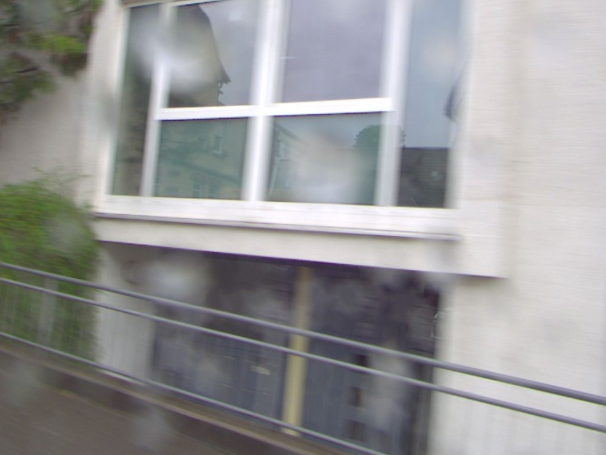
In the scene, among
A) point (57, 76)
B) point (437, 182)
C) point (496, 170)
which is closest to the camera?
point (496, 170)

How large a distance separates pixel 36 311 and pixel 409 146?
13.4 ft

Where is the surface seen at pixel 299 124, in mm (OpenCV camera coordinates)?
(-37, -992, 6248)

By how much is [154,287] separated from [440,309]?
14.3 ft

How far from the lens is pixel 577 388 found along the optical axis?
4.93 meters

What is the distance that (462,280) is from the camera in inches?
215

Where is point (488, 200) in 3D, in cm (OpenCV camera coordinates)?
(155, -22, 527)

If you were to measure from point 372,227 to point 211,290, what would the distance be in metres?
4.26

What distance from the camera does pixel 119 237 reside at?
7.13 meters

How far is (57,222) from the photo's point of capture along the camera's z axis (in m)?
6.62

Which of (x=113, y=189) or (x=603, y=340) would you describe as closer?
(x=603, y=340)

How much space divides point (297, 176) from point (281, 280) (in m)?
2.95

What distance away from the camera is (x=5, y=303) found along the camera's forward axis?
6009 millimetres

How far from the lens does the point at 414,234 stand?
18.4ft

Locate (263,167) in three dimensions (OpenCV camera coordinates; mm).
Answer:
(-416, -602, 6456)

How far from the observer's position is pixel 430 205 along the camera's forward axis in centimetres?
554

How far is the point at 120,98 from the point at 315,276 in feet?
10.3

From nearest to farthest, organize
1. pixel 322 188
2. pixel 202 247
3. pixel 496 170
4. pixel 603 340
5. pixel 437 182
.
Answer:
pixel 603 340 < pixel 496 170 < pixel 437 182 < pixel 322 188 < pixel 202 247

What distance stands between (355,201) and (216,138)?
1.76 meters

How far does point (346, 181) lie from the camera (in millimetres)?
6182

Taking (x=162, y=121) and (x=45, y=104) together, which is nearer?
(x=162, y=121)

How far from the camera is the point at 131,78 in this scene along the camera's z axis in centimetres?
762

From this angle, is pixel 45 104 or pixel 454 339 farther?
pixel 45 104
